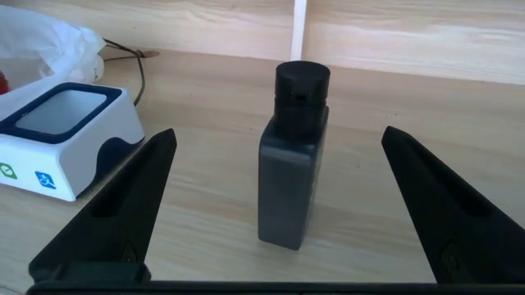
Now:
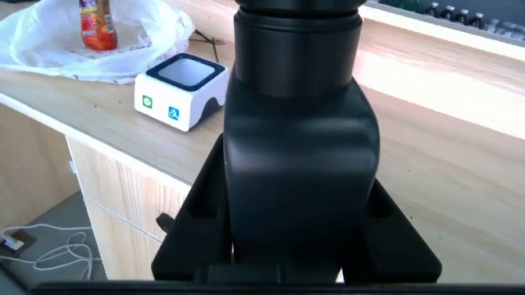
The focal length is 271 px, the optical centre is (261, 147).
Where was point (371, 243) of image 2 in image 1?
on the gripper
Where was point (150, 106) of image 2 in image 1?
[13, 175]
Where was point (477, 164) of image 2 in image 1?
[501, 141]
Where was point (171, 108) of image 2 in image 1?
[39, 174]
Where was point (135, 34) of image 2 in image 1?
[37, 68]
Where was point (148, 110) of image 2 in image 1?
[15, 181]
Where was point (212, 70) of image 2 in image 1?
[104, 98]
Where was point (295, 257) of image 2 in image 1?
on the gripper
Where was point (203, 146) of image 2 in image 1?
hidden
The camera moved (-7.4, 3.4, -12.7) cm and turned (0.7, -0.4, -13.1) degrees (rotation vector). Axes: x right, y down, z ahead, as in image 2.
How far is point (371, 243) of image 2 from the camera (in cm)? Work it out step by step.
Match in image 1: it moves with the camera, so can't triangulate
Estimated depth: about 7.3 cm
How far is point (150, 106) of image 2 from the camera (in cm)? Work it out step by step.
Match in image 1: (13, 175)
Lens distortion: small
Without the rotation = (13, 175) rotated by (-0.7, 0.4, 13.1) degrees = (16, 122)
Shift in x = 16 - 150 = -134 px
Pixels from centre = 16 - 261 = -245 px
Depth = (focal length * move right - pixels from centre * move ahead) / shift = (271 * (-7.4) - (-245) * (-12.7)) / (-134) = (-2005.4 - 3111.5) / (-134) = -5116.9 / (-134) = 38.2 cm
